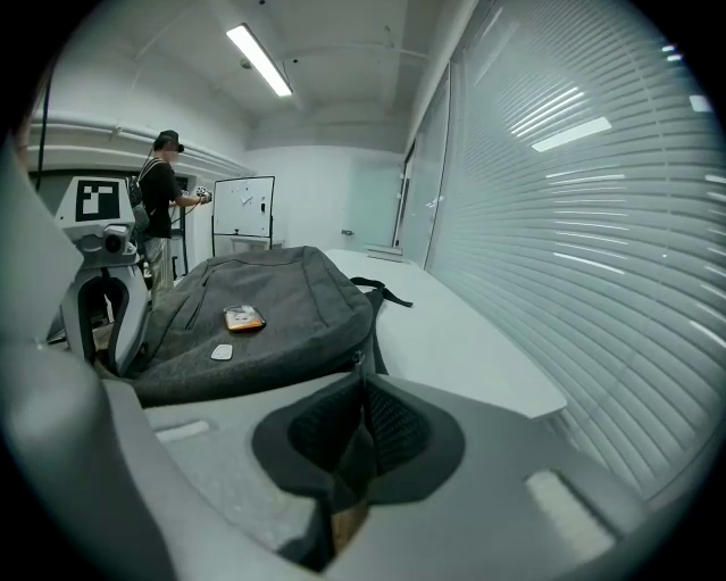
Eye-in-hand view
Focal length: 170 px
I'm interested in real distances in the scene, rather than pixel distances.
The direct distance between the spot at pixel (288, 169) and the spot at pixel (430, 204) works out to 116.3 inches.
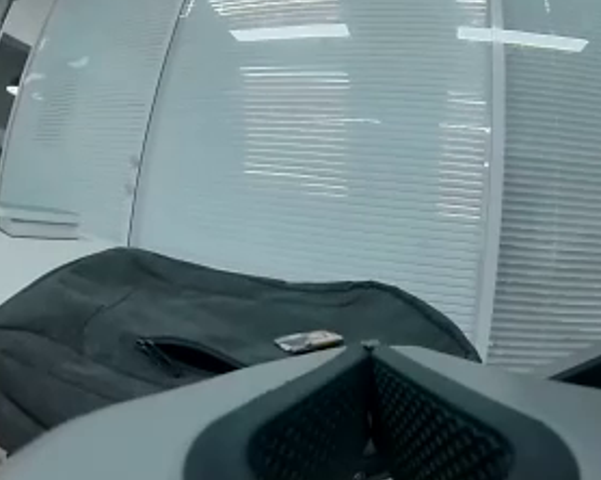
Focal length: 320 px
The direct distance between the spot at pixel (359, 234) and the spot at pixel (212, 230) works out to 17.4 inches.
